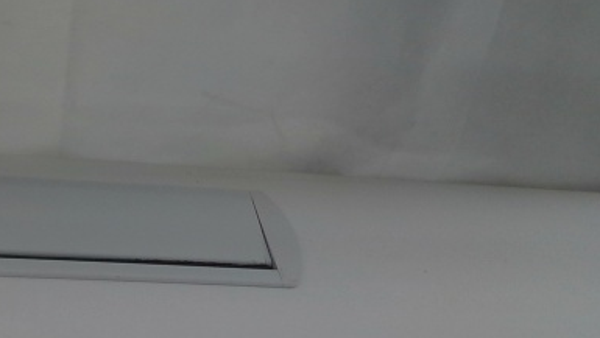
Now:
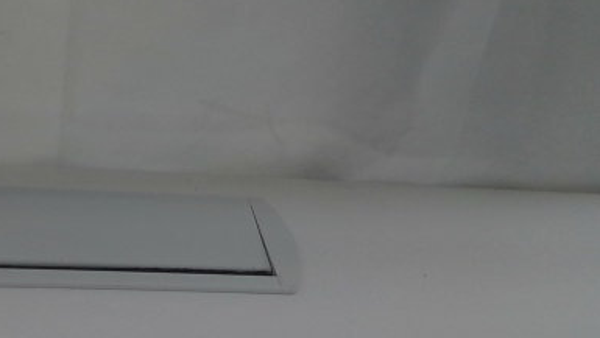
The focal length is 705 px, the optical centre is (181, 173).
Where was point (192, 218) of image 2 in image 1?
[193, 211]
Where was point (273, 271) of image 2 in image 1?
[274, 265]
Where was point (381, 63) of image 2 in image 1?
[386, 57]
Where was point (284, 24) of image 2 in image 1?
[289, 17]
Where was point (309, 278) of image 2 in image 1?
[310, 272]
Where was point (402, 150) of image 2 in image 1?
[406, 146]
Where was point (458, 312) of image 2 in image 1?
[460, 309]
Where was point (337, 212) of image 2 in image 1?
[339, 207]
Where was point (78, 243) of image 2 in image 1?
[79, 234]
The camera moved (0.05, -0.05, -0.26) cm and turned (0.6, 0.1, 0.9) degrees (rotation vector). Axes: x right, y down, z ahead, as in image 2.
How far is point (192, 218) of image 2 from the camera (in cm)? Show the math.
Match in image 1: (193, 211)
Lens distortion: small
With the camera's turn undone = (193, 211) rotated by (-0.6, -0.1, -0.9) degrees = (192, 218)
Disparity in x = 192 - 192 = 0 px, too small to triangulate
Estimated depth: about 51.4 cm
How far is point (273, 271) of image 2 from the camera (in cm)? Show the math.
Match in image 1: (274, 265)
Lens distortion: small
With the camera's turn undone = (274, 265) rotated by (-0.6, -0.1, -0.9) degrees = (274, 271)
Disparity in x = 274 - 273 = 1 px, too small to triangulate
Estimated depth: about 46.8 cm
